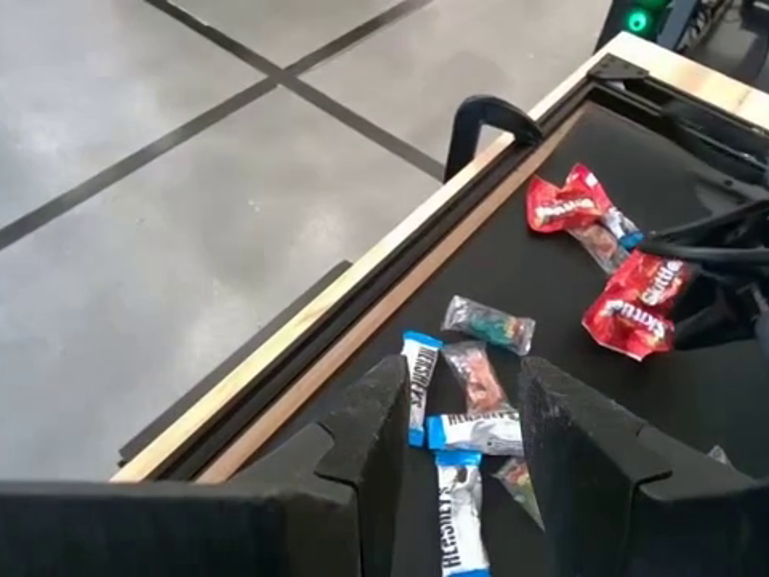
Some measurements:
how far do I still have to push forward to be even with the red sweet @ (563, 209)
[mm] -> ~415 mm
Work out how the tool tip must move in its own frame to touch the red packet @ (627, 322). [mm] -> 165 mm to the right, 120 mm down and 311 mm forward
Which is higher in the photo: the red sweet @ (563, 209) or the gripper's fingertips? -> the red sweet @ (563, 209)
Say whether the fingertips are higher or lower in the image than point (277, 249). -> lower
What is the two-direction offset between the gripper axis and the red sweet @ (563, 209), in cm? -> 12.9 cm to the right and 4.2 cm down
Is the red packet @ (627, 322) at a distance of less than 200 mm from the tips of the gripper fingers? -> no
